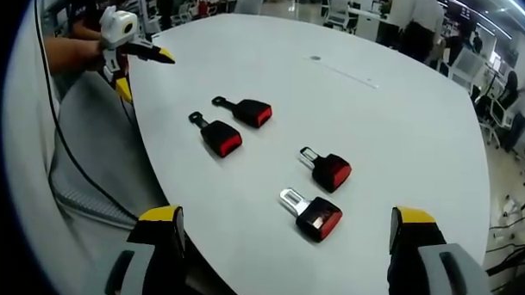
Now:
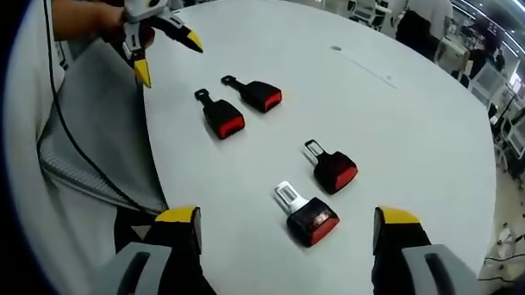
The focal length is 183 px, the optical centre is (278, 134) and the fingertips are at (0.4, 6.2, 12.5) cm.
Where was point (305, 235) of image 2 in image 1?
[315, 231]
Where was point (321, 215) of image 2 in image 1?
[327, 211]
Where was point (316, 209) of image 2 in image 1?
[321, 207]
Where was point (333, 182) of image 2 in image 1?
[331, 182]
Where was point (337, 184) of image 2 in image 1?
[335, 183]
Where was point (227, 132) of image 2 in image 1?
[226, 150]
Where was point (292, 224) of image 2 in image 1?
[302, 223]
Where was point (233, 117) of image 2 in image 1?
[230, 135]
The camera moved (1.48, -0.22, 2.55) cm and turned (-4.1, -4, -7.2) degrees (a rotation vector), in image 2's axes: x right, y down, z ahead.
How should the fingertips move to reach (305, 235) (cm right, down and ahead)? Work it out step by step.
Same point in image 1: (315, 231)
Lens distortion: too large to triangulate
Depth by eye ≈ 19.0 cm
Right of the camera ≈ 3.2 cm
Down from the camera ≈ 11.9 cm
From the fingertips = (right, down, depth) − fingertips = (3.2, 11.9, 19.0) − (0.4, 6.2, 12.5) = (2.8, 5.7, 6.5) cm
Between the fingers? no
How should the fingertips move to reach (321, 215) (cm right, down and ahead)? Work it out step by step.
Same point in image 1: (327, 211)
Lens distortion: too large to triangulate
Depth by eye ≈ 20.1 cm
Right of the camera ≈ 5.3 cm
Down from the camera ≈ 9.8 cm
From the fingertips = (right, down, depth) − fingertips = (5.3, 9.8, 20.1) − (0.4, 6.2, 12.5) = (4.9, 3.6, 7.6) cm
Between the fingers? no
